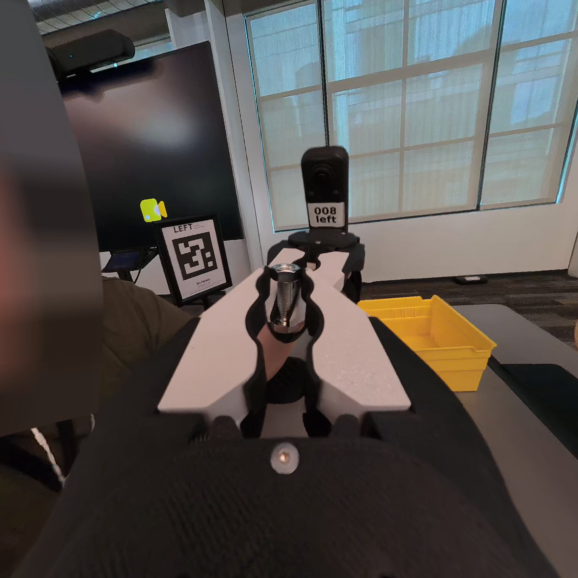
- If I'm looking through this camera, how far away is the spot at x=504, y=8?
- About 2.08m
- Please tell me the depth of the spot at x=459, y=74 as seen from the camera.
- About 2.27m
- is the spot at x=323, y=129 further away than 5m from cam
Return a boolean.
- False
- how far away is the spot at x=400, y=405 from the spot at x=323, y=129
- About 3.08m
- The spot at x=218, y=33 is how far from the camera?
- About 2.14m
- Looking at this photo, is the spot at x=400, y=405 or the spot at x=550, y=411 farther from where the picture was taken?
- The spot at x=550, y=411
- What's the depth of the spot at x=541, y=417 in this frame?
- About 0.37m
